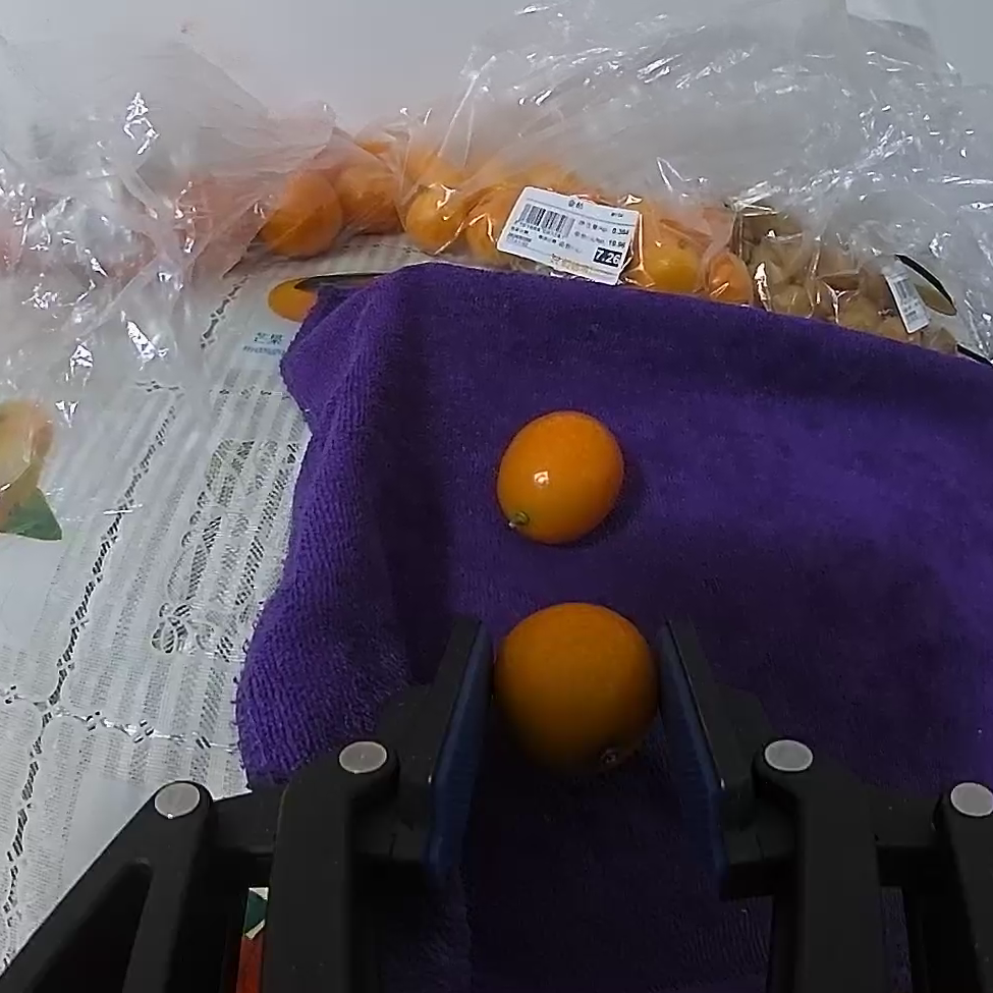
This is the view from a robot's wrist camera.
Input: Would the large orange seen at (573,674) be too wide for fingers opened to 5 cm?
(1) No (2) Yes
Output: 1
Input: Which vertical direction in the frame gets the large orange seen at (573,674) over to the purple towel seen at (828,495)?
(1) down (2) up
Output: 2
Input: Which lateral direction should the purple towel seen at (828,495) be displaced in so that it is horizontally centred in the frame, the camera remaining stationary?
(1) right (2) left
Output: 2
